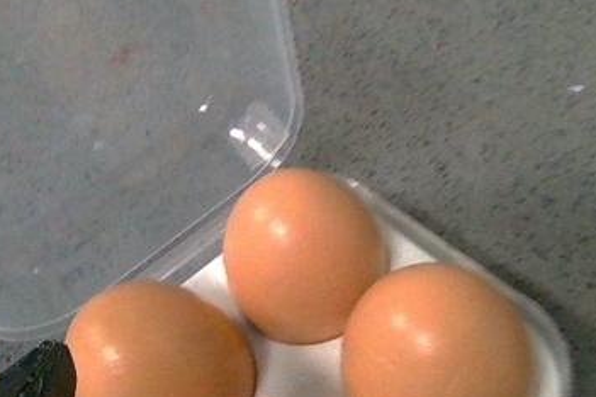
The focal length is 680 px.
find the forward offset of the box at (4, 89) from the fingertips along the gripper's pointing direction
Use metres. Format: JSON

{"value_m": 0.053}

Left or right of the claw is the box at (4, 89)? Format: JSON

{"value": "left"}

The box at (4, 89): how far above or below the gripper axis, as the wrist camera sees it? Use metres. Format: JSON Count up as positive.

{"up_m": 0.024}

